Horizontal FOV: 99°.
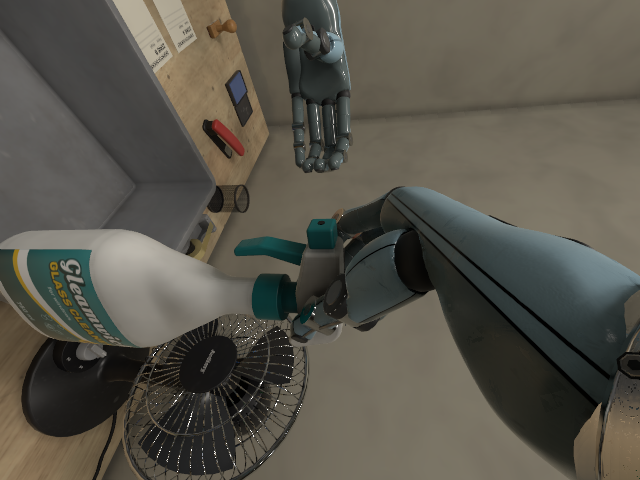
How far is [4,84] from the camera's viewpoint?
0.362 m

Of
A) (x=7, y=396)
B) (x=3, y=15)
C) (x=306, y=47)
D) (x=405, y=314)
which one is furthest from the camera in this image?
(x=405, y=314)

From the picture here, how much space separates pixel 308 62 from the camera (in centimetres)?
34.6

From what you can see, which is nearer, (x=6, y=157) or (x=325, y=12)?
(x=325, y=12)

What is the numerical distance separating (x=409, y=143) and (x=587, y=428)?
1.069 meters

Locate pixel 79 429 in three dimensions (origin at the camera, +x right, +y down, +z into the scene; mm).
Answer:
(-395, 312, 451)

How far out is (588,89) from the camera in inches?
37.47

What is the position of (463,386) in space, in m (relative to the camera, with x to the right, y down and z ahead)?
(0.266, 0.272, 0.508)

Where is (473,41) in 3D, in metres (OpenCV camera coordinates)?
(0.503, -0.650, 0.897)

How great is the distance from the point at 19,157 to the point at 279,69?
2.979ft

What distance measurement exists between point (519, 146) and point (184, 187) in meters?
1.004

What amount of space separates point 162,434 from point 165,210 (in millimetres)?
343

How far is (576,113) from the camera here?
95.3 centimetres

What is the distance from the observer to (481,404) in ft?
1.598

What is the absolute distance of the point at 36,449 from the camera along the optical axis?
408mm

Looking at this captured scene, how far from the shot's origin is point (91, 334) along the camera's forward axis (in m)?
0.218

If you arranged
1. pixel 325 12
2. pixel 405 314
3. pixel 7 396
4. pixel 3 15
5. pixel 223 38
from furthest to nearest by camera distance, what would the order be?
pixel 223 38
pixel 405 314
pixel 7 396
pixel 3 15
pixel 325 12

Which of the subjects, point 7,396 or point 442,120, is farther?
point 442,120

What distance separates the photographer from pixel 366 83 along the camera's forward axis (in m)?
1.048

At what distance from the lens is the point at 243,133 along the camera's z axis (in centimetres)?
98.3

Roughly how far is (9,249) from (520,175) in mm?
1047

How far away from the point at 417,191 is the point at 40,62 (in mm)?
552

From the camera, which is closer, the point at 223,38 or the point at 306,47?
the point at 306,47
